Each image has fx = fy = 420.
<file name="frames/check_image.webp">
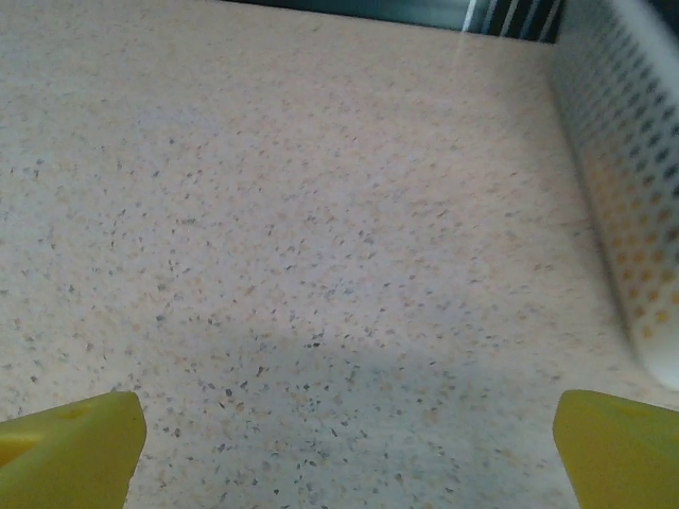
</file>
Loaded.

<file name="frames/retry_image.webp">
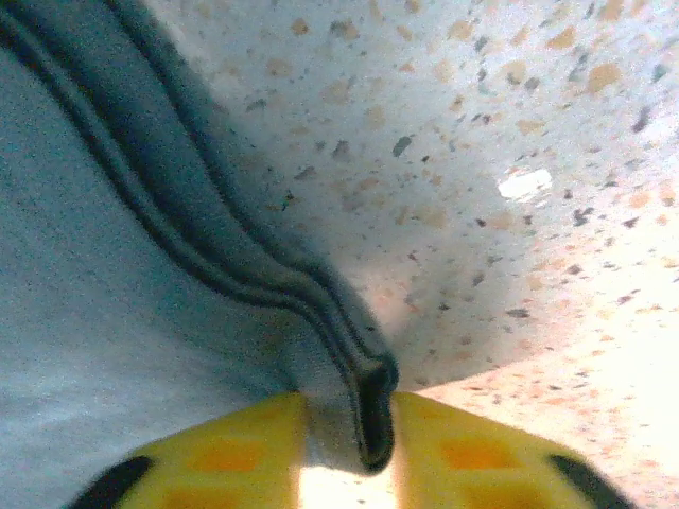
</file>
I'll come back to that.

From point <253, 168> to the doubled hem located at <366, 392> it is 5.2 cm.
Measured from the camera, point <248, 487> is 5.6 cm away.
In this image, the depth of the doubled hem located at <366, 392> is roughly 8.8 cm.
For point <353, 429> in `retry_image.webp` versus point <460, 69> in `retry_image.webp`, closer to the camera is point <460, 69> in `retry_image.webp`.
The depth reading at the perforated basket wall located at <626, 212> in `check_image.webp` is 20.3 cm.
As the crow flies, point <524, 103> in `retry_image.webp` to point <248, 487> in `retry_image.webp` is 6.7 cm.
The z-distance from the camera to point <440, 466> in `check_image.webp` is 16.4 cm.
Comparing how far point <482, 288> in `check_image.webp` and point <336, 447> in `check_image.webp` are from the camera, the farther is point <482, 288> in `check_image.webp`.
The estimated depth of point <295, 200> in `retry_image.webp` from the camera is 6.9 cm.
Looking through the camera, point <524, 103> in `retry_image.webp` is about 6.1 cm away.
